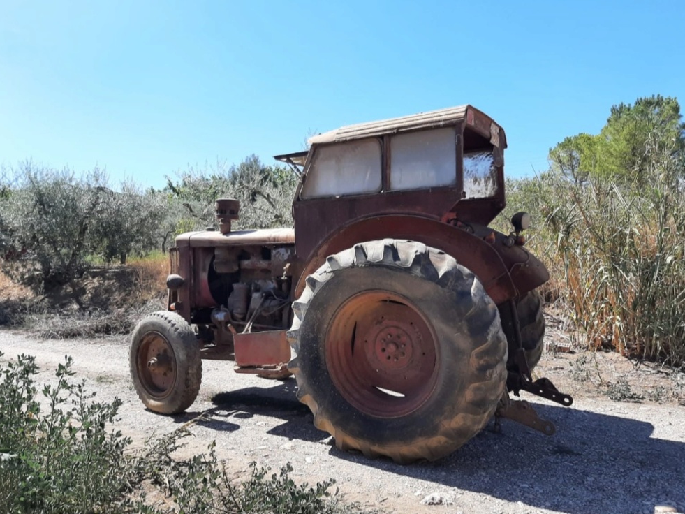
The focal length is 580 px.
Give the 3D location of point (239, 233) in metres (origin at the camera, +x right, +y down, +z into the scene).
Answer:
(-1.07, -0.24, 6.01)

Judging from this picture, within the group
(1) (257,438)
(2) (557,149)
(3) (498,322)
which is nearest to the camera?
(3) (498,322)

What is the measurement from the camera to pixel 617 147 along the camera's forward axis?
1797 centimetres

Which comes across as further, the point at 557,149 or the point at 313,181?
the point at 557,149

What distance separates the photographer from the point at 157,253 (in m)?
16.0

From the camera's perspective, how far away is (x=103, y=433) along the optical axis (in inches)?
124

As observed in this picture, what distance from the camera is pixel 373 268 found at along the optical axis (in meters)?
3.90

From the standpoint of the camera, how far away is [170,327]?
5312mm

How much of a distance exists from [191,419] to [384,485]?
2334mm

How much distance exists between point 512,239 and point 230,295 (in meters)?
2.90

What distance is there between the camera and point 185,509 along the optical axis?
276cm

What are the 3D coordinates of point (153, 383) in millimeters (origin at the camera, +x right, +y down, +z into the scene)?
(-1810, 1212, 5538)

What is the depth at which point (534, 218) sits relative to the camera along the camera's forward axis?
8.90 meters

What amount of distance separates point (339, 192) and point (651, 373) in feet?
13.7

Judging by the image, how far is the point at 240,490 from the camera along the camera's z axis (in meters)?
3.26

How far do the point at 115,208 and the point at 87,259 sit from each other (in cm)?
144

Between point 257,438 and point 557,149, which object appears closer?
point 257,438

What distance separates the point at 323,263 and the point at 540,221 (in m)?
4.76

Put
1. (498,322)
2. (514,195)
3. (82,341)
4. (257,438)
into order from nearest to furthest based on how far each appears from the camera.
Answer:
(498,322) → (257,438) → (82,341) → (514,195)

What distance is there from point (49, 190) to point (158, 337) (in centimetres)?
984

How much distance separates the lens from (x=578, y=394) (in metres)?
5.82

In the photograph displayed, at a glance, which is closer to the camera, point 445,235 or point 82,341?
point 445,235

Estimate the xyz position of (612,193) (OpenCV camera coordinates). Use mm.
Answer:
(3474, -822, 7435)
